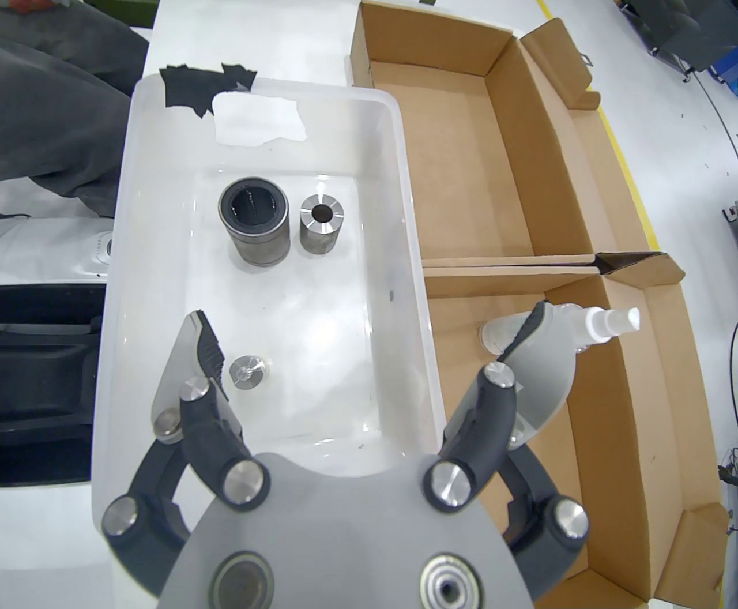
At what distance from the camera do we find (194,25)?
0.321 metres

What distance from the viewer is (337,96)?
0.216m

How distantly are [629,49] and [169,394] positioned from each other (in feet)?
11.929

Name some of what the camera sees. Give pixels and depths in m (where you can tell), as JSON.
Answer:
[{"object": "white spray bottle", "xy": [599, 321], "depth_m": 0.181}, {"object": "large dark-bored sleeve", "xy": [252, 221]}, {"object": "smaller steel collet", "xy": [320, 221], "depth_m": 0.251}, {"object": "small steel plug", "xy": [249, 369], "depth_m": 0.204}]

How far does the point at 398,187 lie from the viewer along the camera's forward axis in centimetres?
21.2

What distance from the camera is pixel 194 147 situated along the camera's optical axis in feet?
0.821

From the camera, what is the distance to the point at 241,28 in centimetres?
33.4

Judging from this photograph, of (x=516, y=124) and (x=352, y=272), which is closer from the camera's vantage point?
(x=352, y=272)

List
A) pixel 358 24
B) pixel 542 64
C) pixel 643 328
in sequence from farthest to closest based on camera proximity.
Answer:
1. pixel 542 64
2. pixel 643 328
3. pixel 358 24

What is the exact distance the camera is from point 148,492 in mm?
70

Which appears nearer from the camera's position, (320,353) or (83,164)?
(320,353)

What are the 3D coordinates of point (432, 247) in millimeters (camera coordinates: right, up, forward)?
(81, 52, 309)

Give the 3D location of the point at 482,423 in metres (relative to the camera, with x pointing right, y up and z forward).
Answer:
(0.033, -0.035, 0.073)

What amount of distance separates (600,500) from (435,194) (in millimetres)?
376

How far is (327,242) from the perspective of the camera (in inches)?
10.06

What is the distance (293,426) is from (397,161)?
0.241m

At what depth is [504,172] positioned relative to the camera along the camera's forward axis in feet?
1.170

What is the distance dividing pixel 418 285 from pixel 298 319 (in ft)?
0.420
